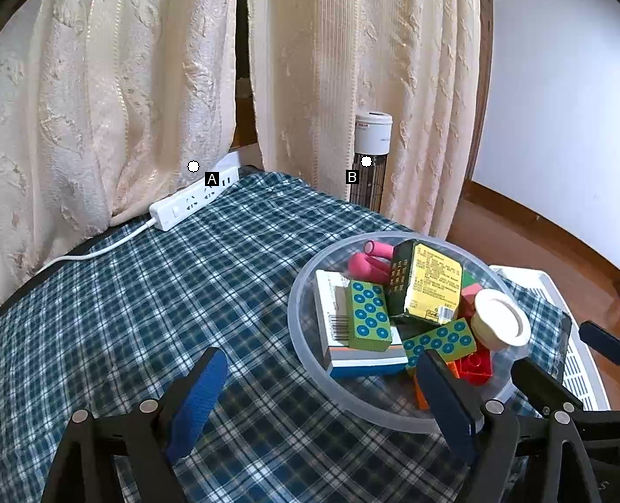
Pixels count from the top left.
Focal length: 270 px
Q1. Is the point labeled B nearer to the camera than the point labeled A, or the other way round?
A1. point labeled A

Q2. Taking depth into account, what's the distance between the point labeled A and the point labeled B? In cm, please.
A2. 41.8

